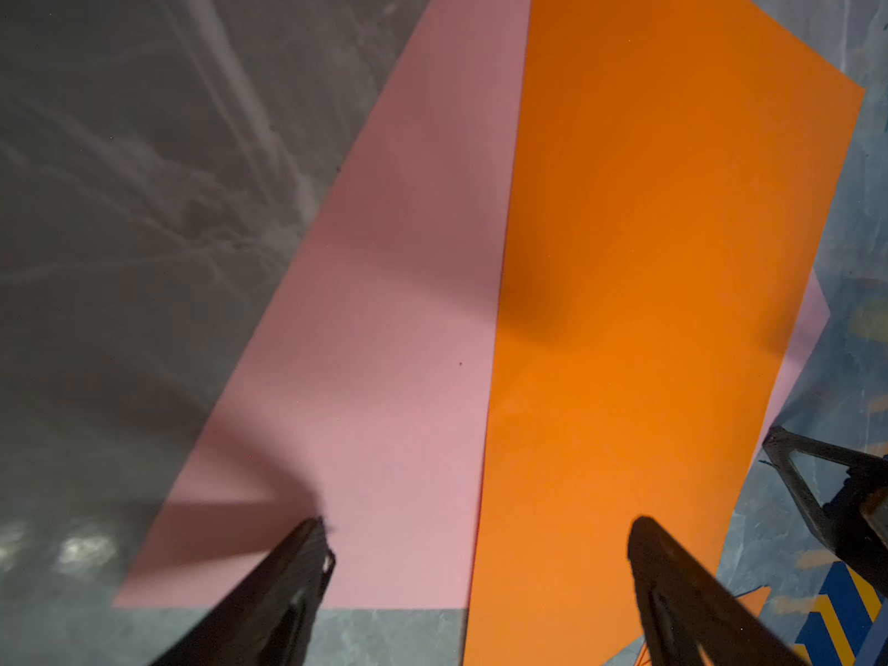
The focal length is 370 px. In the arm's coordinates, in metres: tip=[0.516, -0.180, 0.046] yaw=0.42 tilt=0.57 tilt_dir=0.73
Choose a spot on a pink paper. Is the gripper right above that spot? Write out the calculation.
Pink paper: pixel (346, 428)
Spot straight below the gripper: (439, 480)
Gap right in the image ≈ -0.025 m
Gap up in the image ≈ 0.025 m
Image right, in the arm's axes = (cos(yaw), sin(yaw)) = (cos(0.42), sin(0.42)) = (0.913, 0.408)
Image up, in the arm's axes = (-sin(yaw), cos(yaw)) = (-0.408, 0.913)
Move = gap right × image right + gap up × image up = -0.025 × (0.913, 0.408) + 0.025 × (-0.408, 0.913) = (-0.033, 0.013) m
Target = tip + move = (0.516, -0.180) + (-0.033, 0.013) = (0.483, -0.167) m
Length of the move = √((-0.033)² + 0.013²) = 0.035 m
Lined up (within 0.02 m)? 0.035 ≥ 0.02, so no
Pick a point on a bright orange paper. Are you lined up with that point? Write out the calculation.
Bright orange paper: pixel (686, 123)
Spot straight below the gripper: (439, 480)
Gap right in the image ≈ 0.095 m
Gap up in the image ≈ 0.100 m
Image right, in the arm's axes = (cos(yaw), sin(yaw)) = (cos(0.42), sin(0.42)) = (0.913, 0.408)
Image up, in the arm's axes = (-sin(yaw), cos(yaw)) = (-0.408, 0.913)
Move = gap right × image right + gap up × image up = 0.095 × (0.913, 0.408) + 0.100 × (-0.408, 0.913) = (0.046, 0.130) m
Target = tip + move = (0.516, -0.180) + (0.046, 0.130) = (0.562, -0.050) m
Length of the move = √(0.046² + 0.130²) = 0.138 m
Lined up (within 0.02 m)? 0.138 ≥ 0.02, so no
